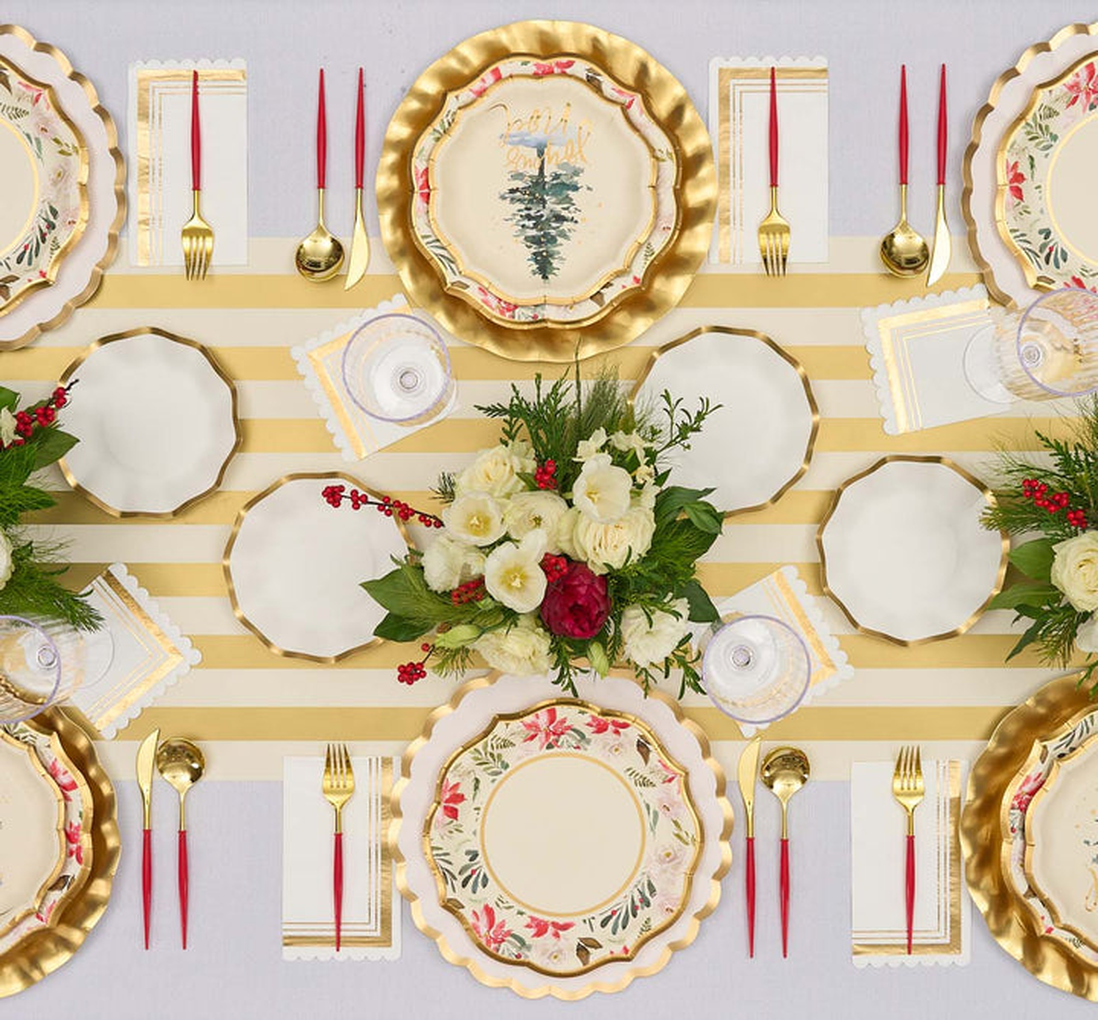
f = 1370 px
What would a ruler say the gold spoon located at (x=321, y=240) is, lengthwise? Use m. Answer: approx. 0.21 m
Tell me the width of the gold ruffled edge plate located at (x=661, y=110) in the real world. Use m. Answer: approx. 0.33 m
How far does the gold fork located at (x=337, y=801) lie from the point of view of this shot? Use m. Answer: approx. 1.37 m
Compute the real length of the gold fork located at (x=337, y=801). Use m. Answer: approx. 0.21 m
